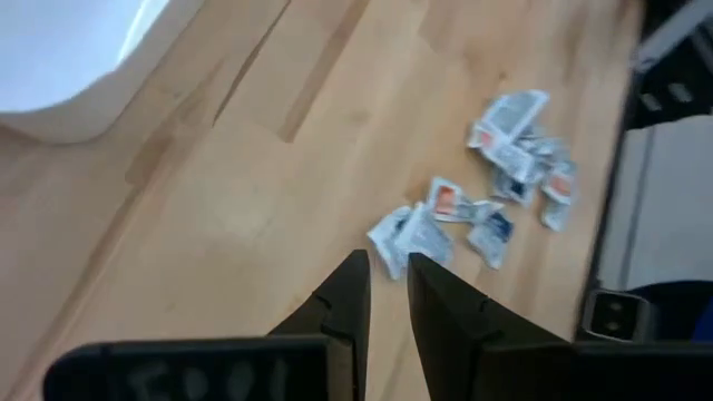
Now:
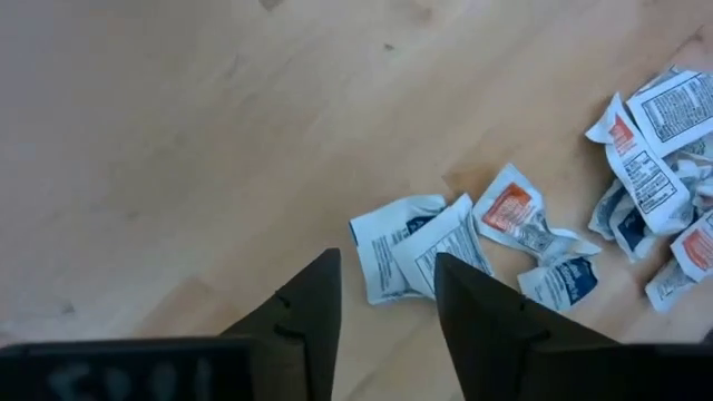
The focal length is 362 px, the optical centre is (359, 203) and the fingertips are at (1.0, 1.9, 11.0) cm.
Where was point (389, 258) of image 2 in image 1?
[395, 248]
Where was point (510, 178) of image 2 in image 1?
[439, 183]
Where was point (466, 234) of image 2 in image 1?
[428, 222]
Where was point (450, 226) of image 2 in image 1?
[418, 221]
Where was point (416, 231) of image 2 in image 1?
[402, 229]
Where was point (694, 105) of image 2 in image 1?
[513, 110]
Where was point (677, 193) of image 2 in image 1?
[527, 159]
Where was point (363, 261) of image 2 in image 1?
[381, 253]
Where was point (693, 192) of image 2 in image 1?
[536, 155]
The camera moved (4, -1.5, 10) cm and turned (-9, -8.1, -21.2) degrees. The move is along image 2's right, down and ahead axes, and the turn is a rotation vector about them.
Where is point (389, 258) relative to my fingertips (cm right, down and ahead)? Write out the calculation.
Match in image 1: (395, 248)
Lens distortion: small
Without the rotation = (395, 248) rotated by (9, 8.1, 21.2) degrees = (437, 212)
Disparity in x = 437 − 389 = 48 px
Pixels from centre = 437 − 359 = 78 px
Depth = (focal length × move right − pixels from centre × move ahead) ÷ disparity = (362 × 4 − 78 × 10) ÷ 48 = (1448 − 780) ÷ 48 = 668 ÷ 48 = 13.9 cm
Right of the camera = (x − centre x) × depth ÷ focal length = (389 − 359) × 13.9 ÷ 362 = 1.2 cm
Down from the camera = (y − centre y) × depth ÷ focal length = (258 − 203) × 13.9 ÷ 362 = 2.1 cm
Offset = (right, down, depth) − fingertips = (1.2, 2.1, 13.9) − (1.0, 1.9, 11.0) = (0.2, 0.2, 2.9) cm
Would closing now pinch that exact spot? no
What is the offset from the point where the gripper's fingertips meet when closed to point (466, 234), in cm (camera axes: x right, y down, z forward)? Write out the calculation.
Match in image 1: (428, 222)
Lens distortion: small
Without the rotation = (428, 222) rotated by (9, 8.1, 21.2) degrees = (480, 200)
Disparity in y = 200 − 234 = -34 px
Pixels from centre = 200 − 203 = -3 px
Depth = (focal length × move down − pixels from centre × move ahead) ÷ disparity = (362 × (-1.5) − (-3) × 10) ÷ (-34) = (-543 − (-30)) ÷ (-34) = -513 ÷ (-34) = 15.1 cm
Right of the camera = (x − centre x) × depth ÷ focal length = (466 − 359) × 15.1 ÷ 362 = 4.5 cm
Down from the camera = (y − centre y) × depth ÷ focal length = (234 − 203) × 15.1 ÷ 362 = 1.3 cm
Offset = (right, down, depth) − fingertips = (4.5, 1.3, 15.1) − (1.0, 1.9, 11.0) = (3.5, -0.6, 4.1) cm
Would closing now pinch that exact spot? no
